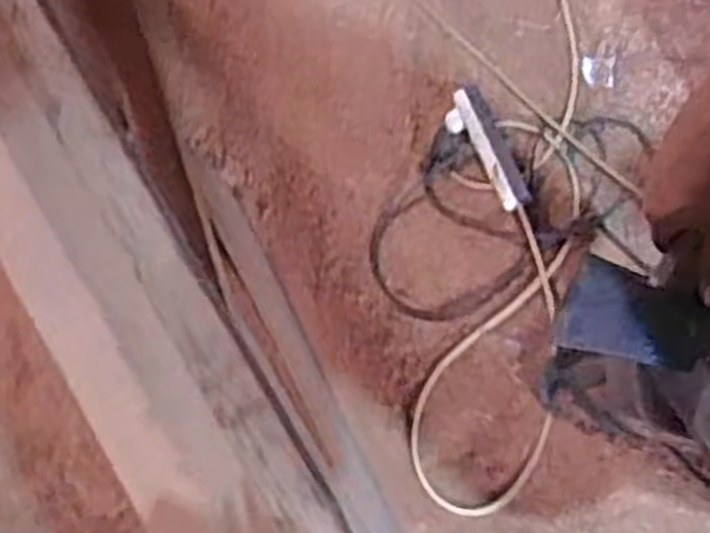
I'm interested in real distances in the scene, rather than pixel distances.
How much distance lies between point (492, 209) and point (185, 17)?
0.554 metres

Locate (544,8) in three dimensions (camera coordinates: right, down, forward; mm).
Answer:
(297, -399, 1507)

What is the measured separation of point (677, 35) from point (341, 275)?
2.074 ft

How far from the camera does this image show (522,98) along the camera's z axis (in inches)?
57.85

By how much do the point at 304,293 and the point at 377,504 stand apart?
0.324m

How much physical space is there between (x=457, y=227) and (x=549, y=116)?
0.217m

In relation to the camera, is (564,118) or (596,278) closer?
(596,278)

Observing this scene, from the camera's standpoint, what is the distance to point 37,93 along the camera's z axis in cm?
74.2

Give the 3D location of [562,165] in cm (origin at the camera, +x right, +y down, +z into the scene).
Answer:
(31.3, -15.2, 143.7)

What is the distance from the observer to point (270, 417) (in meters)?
0.702

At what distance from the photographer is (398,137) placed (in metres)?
1.520

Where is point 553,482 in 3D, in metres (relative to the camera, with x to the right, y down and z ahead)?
(0.287, 0.312, 1.355)

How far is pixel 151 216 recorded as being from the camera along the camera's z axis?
29.42 inches

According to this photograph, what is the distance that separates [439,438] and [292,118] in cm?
54.6

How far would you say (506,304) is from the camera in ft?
4.683

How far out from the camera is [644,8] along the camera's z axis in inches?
58.60

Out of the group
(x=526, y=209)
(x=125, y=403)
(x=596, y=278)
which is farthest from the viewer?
(x=526, y=209)

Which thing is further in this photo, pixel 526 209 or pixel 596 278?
pixel 526 209

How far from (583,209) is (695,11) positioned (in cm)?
36.5

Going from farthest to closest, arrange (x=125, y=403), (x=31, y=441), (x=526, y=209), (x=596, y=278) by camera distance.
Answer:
(x=526, y=209) > (x=31, y=441) > (x=596, y=278) > (x=125, y=403)

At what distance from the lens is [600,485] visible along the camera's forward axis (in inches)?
52.96

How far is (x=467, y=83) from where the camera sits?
1519 mm

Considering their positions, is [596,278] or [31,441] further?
[31,441]
